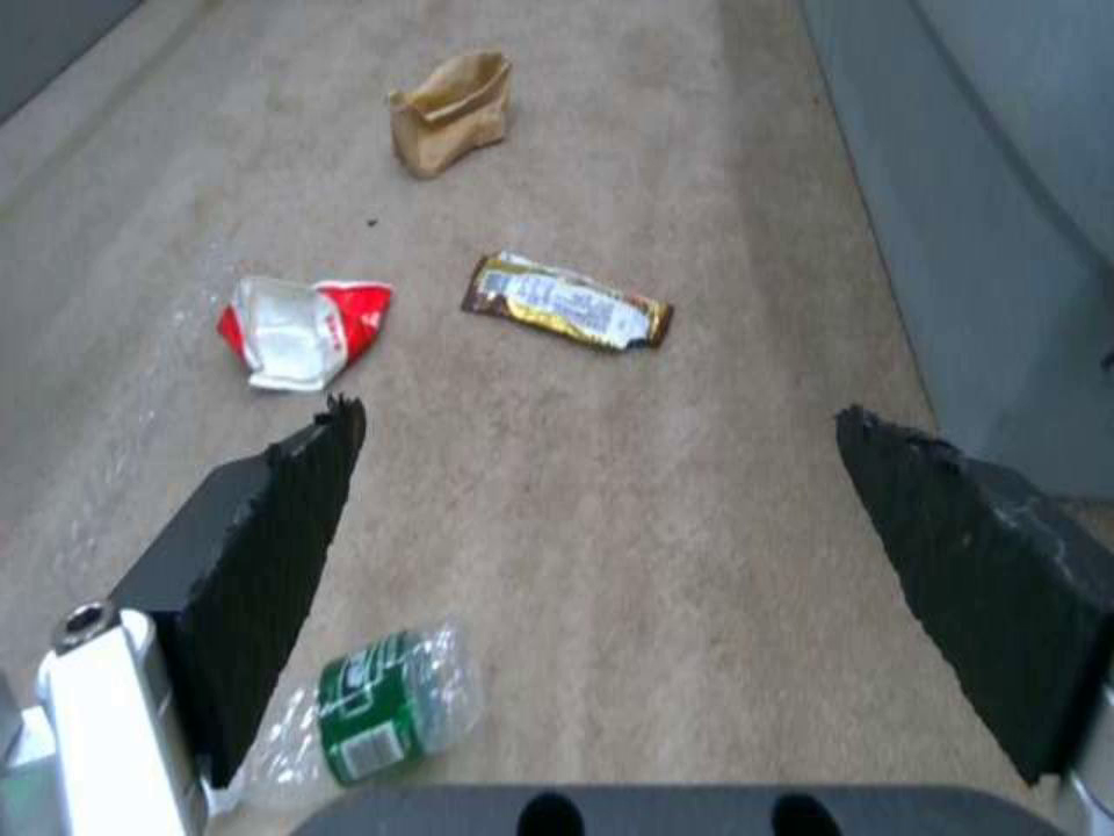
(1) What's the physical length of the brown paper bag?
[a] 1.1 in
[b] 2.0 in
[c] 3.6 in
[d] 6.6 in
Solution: d
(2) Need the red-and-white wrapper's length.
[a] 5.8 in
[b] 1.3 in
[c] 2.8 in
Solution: a
